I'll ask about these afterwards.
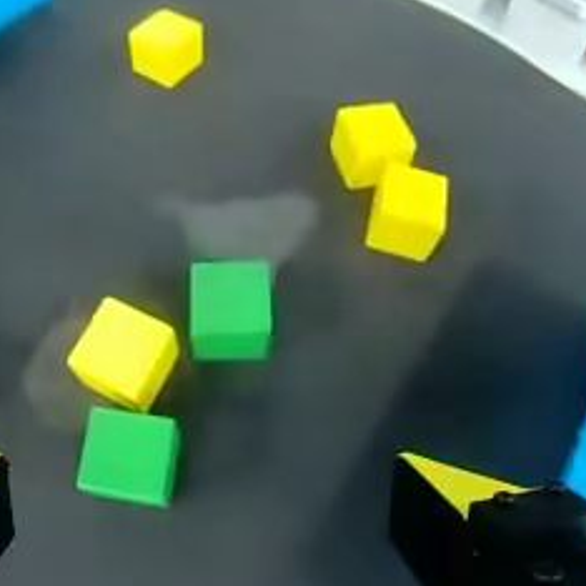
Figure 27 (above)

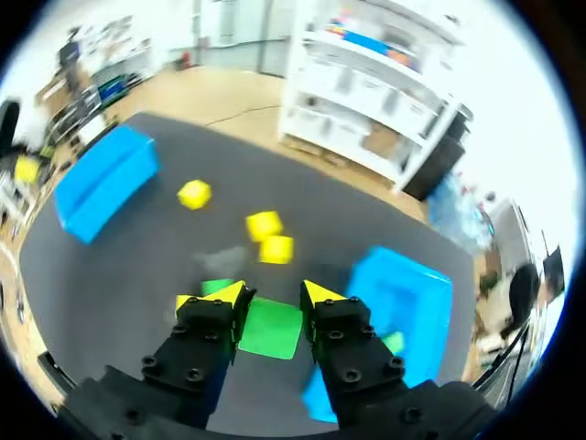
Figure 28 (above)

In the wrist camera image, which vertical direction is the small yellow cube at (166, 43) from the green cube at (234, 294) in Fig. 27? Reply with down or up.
up
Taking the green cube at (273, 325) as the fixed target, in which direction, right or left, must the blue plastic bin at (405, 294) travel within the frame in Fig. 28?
left
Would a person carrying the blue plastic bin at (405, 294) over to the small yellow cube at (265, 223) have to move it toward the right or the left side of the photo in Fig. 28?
left
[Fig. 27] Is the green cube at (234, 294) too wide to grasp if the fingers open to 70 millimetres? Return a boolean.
false
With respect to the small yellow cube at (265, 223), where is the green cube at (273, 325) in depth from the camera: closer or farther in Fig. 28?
closer
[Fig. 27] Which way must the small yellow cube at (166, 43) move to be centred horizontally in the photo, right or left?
right
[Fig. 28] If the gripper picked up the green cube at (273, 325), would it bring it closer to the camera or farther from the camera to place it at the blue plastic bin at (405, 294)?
farther
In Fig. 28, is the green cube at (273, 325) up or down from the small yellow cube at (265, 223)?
down
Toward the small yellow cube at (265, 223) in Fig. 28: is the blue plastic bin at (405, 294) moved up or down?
up
